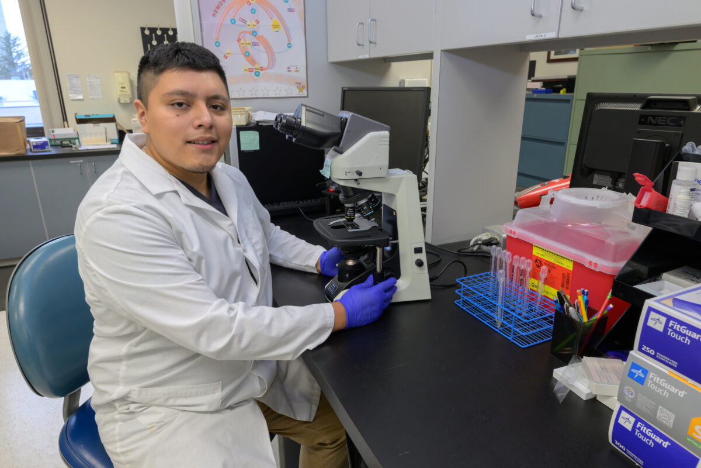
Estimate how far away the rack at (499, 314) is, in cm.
113.4
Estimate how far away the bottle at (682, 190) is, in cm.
84.1
